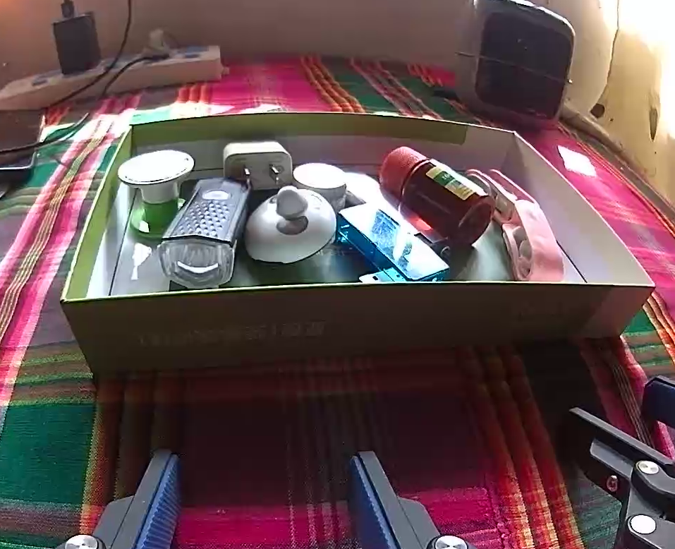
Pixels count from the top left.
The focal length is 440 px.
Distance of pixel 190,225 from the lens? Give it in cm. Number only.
15.6
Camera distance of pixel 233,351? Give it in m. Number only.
0.137
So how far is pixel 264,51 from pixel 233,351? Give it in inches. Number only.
19.5
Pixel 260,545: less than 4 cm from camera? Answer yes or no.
No.
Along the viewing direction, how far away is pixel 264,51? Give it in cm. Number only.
51.2
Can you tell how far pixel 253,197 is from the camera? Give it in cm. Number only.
20.4
